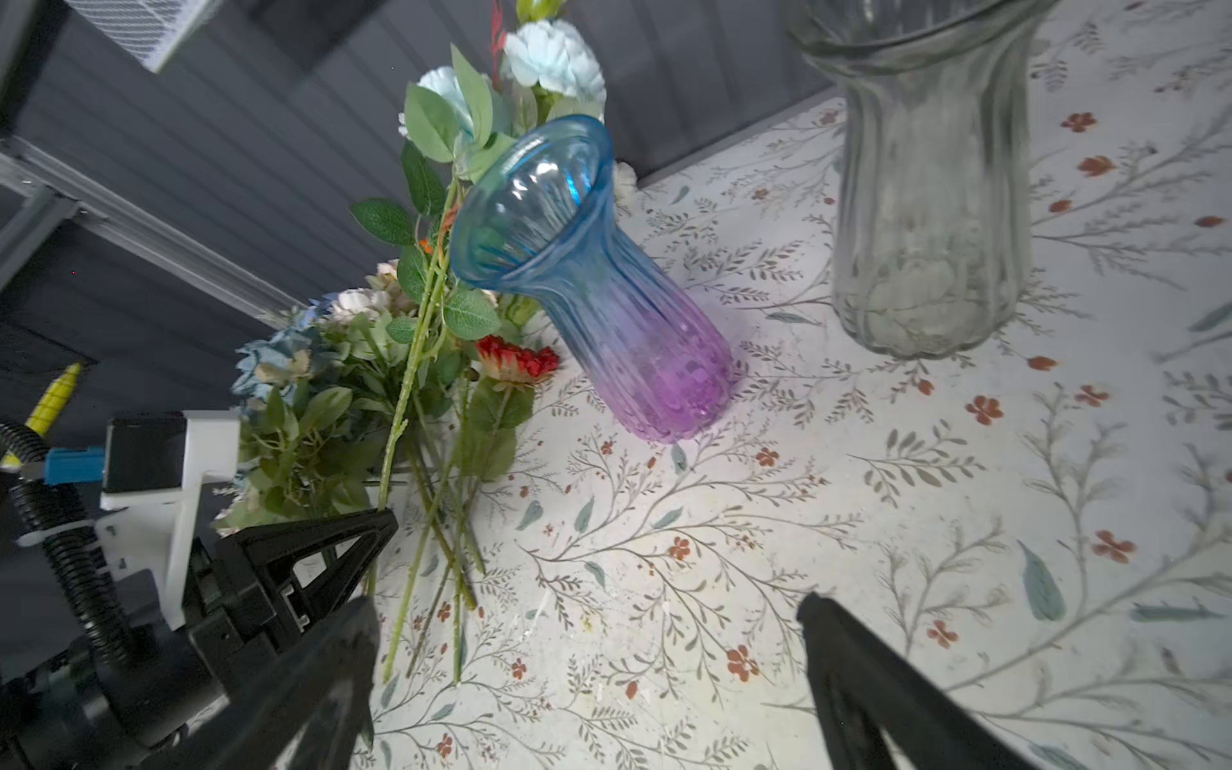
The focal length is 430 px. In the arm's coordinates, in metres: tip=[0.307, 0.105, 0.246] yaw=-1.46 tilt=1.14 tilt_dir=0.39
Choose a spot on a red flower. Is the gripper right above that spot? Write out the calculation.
Red flower: pixel (511, 364)
Spot straight below the gripper: (786, 660)
Error right in the image ≈ -0.190 m
Error up in the image ≈ 0.237 m
Image right, in the arm's axes = (cos(yaw), sin(yaw)) = (cos(-1.46), sin(-1.46)) = (0.111, -0.994)
Image up, in the arm's axes = (-sin(yaw), cos(yaw)) = (0.994, 0.111)
Move = error right × image right + error up × image up = -0.190 × (0.111, -0.994) + 0.237 × (0.994, 0.111) = (0.214, 0.215) m
New position = tip + move = (0.307, 0.105) + (0.214, 0.215) = (0.521, 0.320) m
Distance to move = √(0.214² + 0.215²) = 0.303 m
Lined up (within 0.02 m)? 0.303 ≥ 0.02, so no
